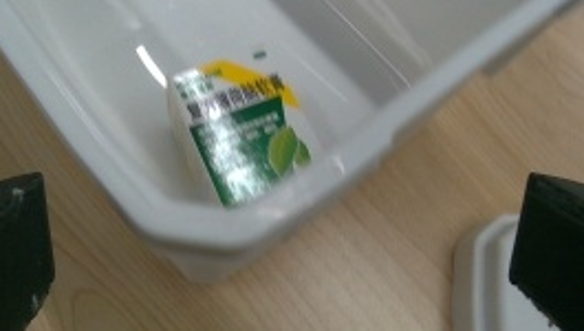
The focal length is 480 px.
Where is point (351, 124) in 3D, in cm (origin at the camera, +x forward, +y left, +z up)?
(25.5, -3.0, 2.1)

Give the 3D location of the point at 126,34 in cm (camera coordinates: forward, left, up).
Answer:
(25.4, 9.1, 7.2)

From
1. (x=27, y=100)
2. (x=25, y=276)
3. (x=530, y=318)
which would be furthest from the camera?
(x=27, y=100)

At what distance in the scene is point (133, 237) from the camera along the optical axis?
0.701 ft

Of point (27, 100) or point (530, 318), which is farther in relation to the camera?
point (27, 100)

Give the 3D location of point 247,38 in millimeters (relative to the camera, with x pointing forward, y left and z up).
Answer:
(265, 25, 71)

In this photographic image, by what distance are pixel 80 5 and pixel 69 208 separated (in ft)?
0.39

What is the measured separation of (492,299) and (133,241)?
0.16 m

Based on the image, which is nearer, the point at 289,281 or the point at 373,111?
the point at 289,281

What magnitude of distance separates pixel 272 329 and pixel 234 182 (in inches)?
2.70

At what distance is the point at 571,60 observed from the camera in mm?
295

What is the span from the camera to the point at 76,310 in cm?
19.8

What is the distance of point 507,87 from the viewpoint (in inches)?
11.04

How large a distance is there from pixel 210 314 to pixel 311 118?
4.34 inches

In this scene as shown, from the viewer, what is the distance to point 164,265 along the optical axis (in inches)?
8.32

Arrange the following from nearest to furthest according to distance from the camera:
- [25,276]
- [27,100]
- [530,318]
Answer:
[25,276], [530,318], [27,100]

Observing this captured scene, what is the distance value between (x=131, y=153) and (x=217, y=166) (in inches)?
2.40

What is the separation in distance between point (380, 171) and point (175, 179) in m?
0.10

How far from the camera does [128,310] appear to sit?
0.20m

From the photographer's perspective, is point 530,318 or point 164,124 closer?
point 530,318

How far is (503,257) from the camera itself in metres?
0.21

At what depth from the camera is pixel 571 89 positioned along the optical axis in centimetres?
28.7

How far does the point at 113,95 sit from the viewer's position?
239 mm
